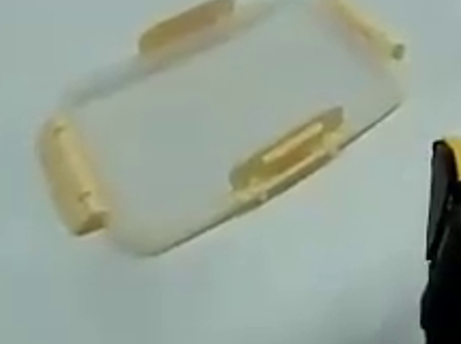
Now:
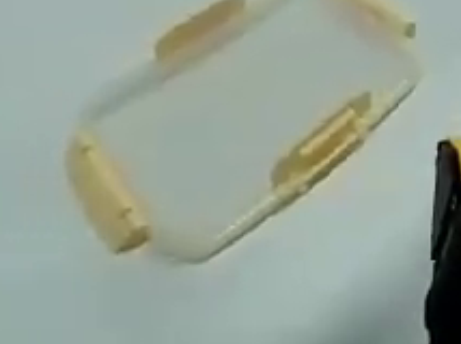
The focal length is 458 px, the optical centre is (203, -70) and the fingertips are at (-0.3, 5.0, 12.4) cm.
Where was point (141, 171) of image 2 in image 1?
[111, 160]
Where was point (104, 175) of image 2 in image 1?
[72, 158]
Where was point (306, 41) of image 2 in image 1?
[295, 51]
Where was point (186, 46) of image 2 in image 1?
[171, 43]
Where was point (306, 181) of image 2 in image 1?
[269, 190]
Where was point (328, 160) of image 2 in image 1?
[293, 171]
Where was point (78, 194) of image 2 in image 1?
[47, 175]
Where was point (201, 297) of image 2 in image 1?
[157, 291]
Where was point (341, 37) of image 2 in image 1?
[330, 51]
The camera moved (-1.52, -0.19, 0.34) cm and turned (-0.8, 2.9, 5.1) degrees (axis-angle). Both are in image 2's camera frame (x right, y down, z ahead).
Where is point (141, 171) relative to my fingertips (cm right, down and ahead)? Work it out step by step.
Same point in image 1: (111, 160)
Lens distortion: large, but it has little effect on this depth
With the camera's turn undone = (111, 160) rotated by (0.8, -2.9, -5.1) degrees = (108, 163)
Disparity in x = 108 - 141 = -33 px
Pixels from centre = 108 - 203 = -95 px
Depth = (focal length × move right - pixels from centre × move ahead) / disparity = (458 × (-1.52) - (-95) × 0.34) / (-33) = (-696.16 - (-32.3)) / (-33) = -663.86 / (-33) = 20.1 cm
Right of the camera ≈ -3.1 cm
Down from the camera ≈ 11.8 cm
Offset = (right, down, depth) - fingertips = (-3.1, 11.8, 20.1) - (-0.3, 5.0, 12.4) = (-2.8, 6.8, 7.7) cm
Would closing now pinch that exact spot? no
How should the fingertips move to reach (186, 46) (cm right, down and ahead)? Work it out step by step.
Same point in image 1: (171, 43)
Lens distortion: small
With the camera's turn undone = (171, 43) rotated by (0.8, -2.9, -5.1) degrees = (158, 40)
Disparity in x = 158 - 186 = -28 px
Pixels from centre = 158 - 203 = -45 px
Depth = (focal length × move right - pixels from centre × move ahead) / disparity = (458 × (-1.52) - (-45) × 0.34) / (-28) = (-696.16 - (-15.3)) / (-28) = -680.86 / (-28) = 24.3 cm
Right of the camera = (x - centre x) × depth / focal length = (186 - 203) × 24.3 / 458 = -0.9 cm
Down from the camera = (y - centre y) × depth / focal length = (46 - (-70)) × 24.3 / 458 = 6.2 cm
Offset = (right, down, depth) - fingertips = (-0.9, 6.2, 24.3) - (-0.3, 5.0, 12.4) = (-0.6, 1.2, 11.9) cm
Would closing now pinch that exact spot? no
